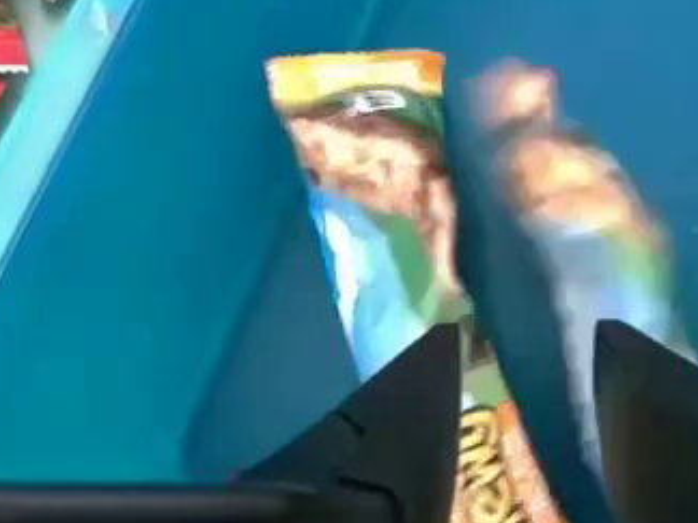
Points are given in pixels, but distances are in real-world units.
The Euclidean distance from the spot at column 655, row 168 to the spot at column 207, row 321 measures 10.9 cm.
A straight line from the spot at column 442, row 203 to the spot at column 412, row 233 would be 0.9 cm long.
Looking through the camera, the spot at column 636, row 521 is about 8.3 cm away.
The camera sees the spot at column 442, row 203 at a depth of 13.8 cm.
